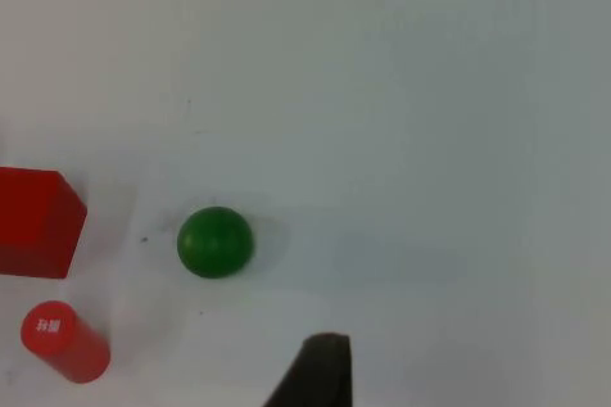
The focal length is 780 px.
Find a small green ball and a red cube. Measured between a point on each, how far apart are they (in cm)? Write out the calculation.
Small green ball: pixel (215, 243), depth ≈ 45.5 cm
Red cube: pixel (26, 221), depth ≈ 44.7 cm
Difference across the image ≈ 10.5 cm
Depth difference = 45.5 − 44.7 = 0.8 cm
Distance = √(difference across the image² + depth difference²) = √(10.5² + 0.8²) = 10.5 cm
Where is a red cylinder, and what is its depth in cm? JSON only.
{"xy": [64, 342], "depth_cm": 40.1}
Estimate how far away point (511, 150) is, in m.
0.529
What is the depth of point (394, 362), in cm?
45.4
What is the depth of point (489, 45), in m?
0.576
